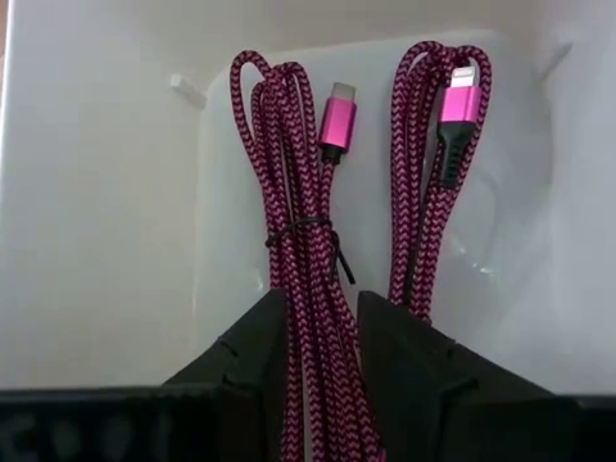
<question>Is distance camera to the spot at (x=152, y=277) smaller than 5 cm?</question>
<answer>No</answer>
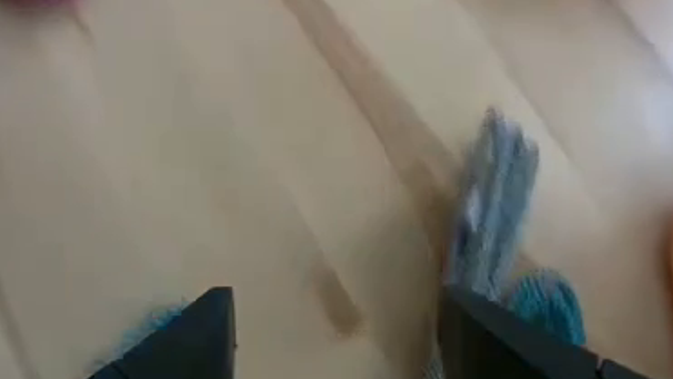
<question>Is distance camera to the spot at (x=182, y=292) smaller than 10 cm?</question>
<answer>No</answer>
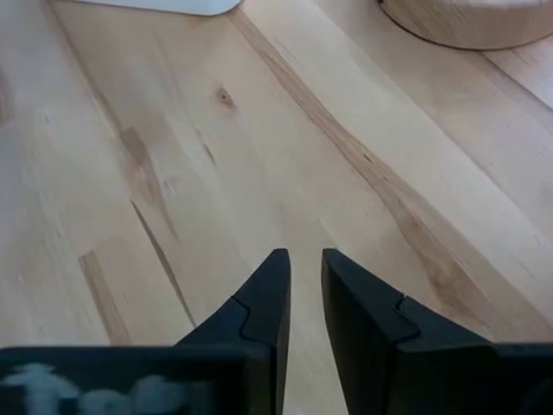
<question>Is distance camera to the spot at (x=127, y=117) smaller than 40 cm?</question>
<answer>Yes</answer>
